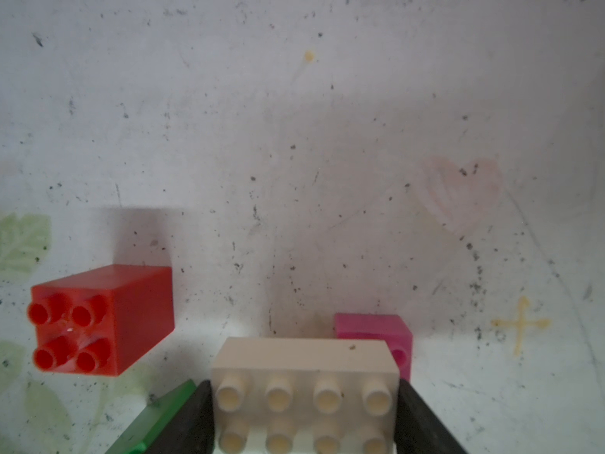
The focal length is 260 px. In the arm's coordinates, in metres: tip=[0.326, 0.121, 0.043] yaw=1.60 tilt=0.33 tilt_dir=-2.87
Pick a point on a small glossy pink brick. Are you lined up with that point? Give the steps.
Small glossy pink brick: at (387, 328)
Going straight down, the gripper lands at: (306, 391)
Gap right in the image ≈ 0.033 m
Gap up in the image ≈ 0.014 m
Image right, in the arm's axes = (cos(yaw), sin(yaw)) = (cos(1.60), sin(1.60)) = (-0.029, 1.000)
Image up, in the arm's axes = (-sin(yaw), cos(yaw)) = (-1.000, -0.029)
Move = gap right × image right + gap up × image up = 0.033 × (-0.029, 1.000) + 0.014 × (-1.000, -0.029) = (-0.015, 0.033) m
Goal = tip + move = (0.326, 0.121) + (-0.015, 0.033) = (0.311, 0.154) m
Length of the move = √((-0.015)² + 0.033²) = 0.036 m
Lined up (within 0.02 m)? 0.036 ≥ 0.02, so no
